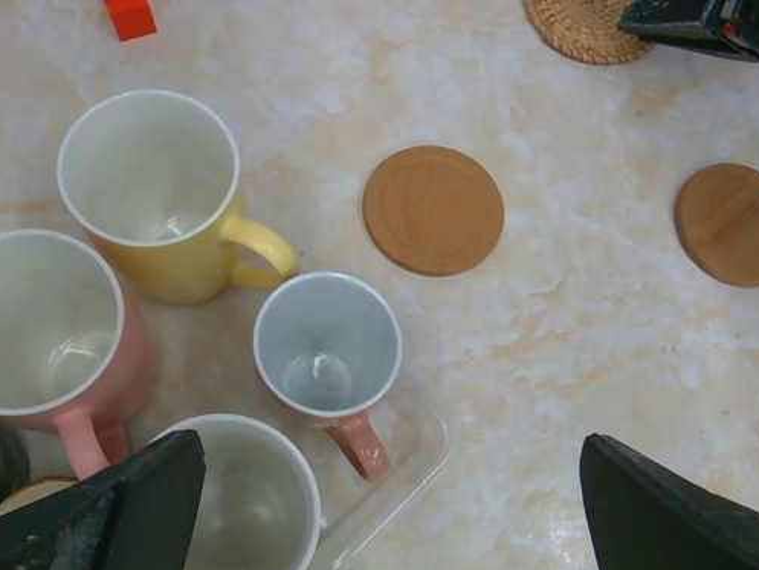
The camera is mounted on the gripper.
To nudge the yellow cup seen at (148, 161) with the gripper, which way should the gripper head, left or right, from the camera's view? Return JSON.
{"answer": "left"}

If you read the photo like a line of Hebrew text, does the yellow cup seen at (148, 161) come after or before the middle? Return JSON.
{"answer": "after"}

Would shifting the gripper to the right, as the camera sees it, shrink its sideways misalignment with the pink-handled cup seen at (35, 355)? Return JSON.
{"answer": "no"}

